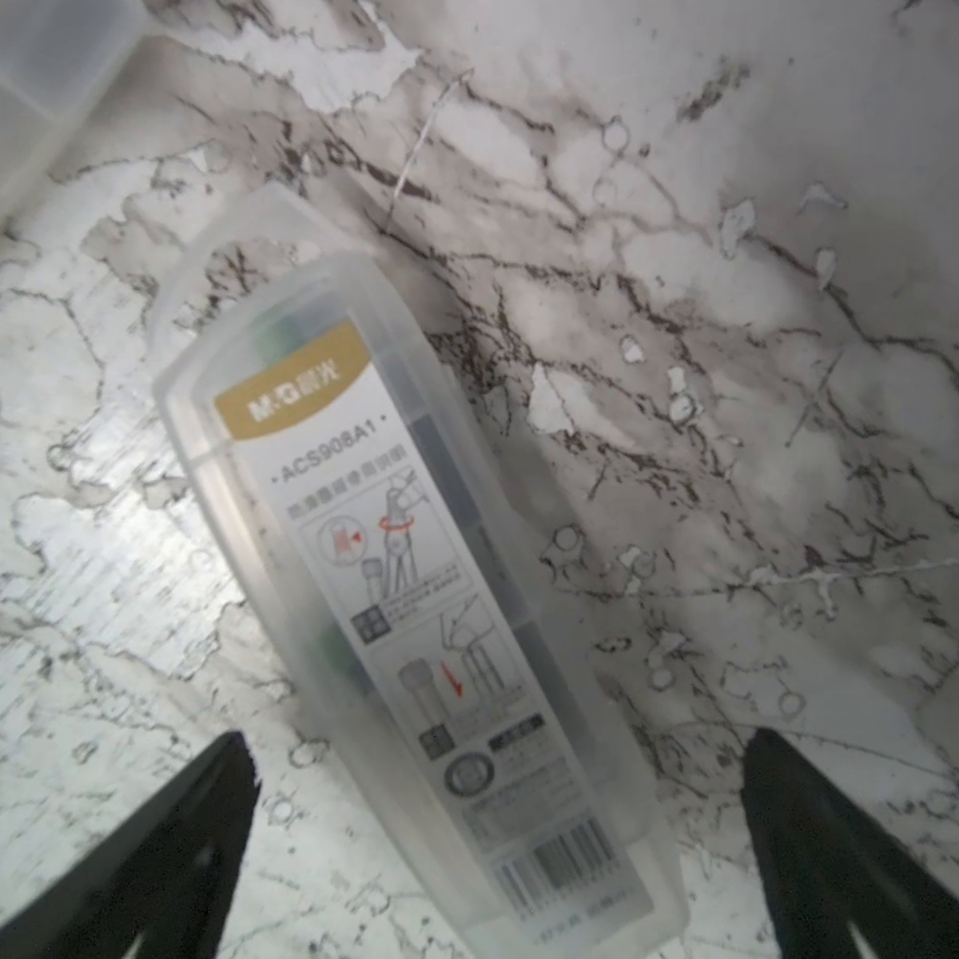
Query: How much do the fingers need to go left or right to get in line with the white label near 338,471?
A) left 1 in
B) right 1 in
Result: A)
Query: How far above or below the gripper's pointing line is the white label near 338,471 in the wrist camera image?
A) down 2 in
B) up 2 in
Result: B)
